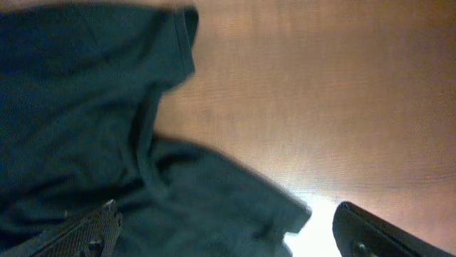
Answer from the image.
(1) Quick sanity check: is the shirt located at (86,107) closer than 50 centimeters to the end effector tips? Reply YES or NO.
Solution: YES
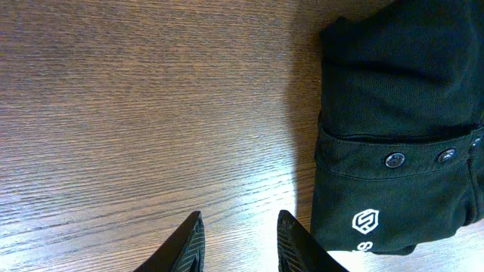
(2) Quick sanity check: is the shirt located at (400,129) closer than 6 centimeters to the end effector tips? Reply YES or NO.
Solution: NO
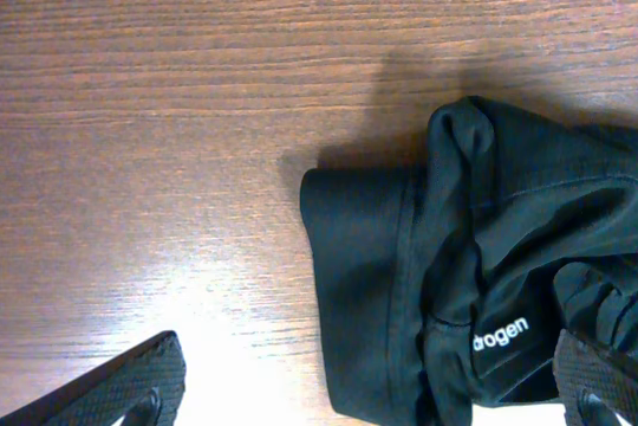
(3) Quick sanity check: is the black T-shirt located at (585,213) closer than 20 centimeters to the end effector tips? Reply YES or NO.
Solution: YES
